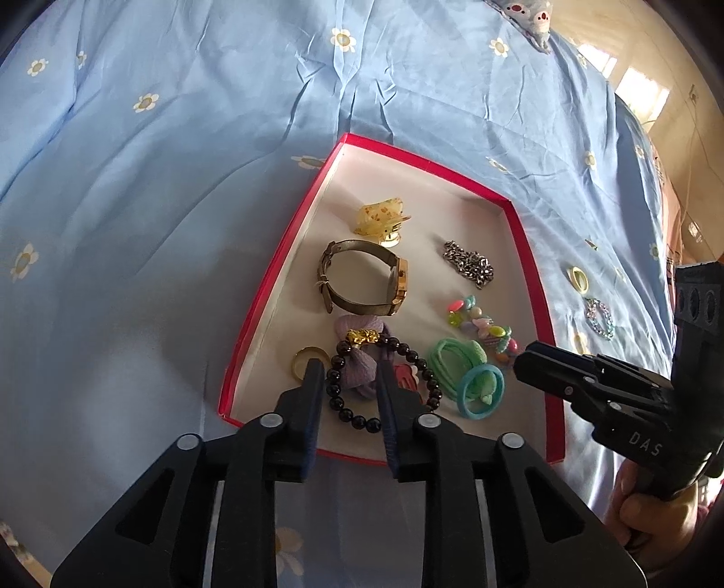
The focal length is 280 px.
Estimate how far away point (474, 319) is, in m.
0.187
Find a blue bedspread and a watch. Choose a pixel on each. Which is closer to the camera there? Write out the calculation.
Blue bedspread: at (167, 135), depth: about 24.9 cm
Watch: at (398, 266), depth: about 18.0 cm
Comparison: 18.0 < 24.9
Answer: watch
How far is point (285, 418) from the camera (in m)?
0.078
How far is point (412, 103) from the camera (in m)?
0.367
